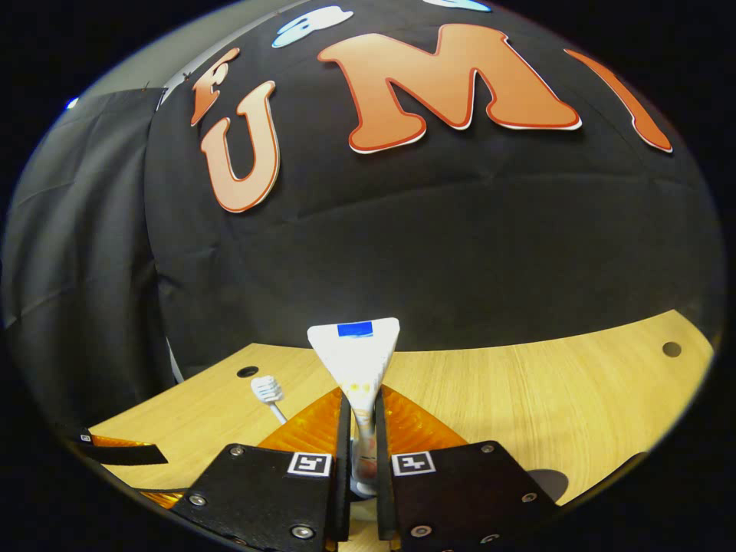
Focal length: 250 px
The difference in camera distance, the spot at (x=516, y=179) minus the spot at (x=344, y=438), is 184 millimeters.
The difference in camera distance, the spot at (x=190, y=384) minus the spot at (x=554, y=186), is 164 millimeters.
From the viewpoint of this photo, the spot at (x=444, y=208) is 322 millimeters away.
From the lens, the spot at (x=371, y=207) is about 362 millimeters away.
The spot at (x=344, y=438) and the spot at (x=563, y=259) sit about 367 millimeters from each other.
The depth of the spot at (x=563, y=259) is 273 millimeters.
The estimated distance from the spot at (x=516, y=179) to the spot at (x=190, y=384) is 767 millimeters.
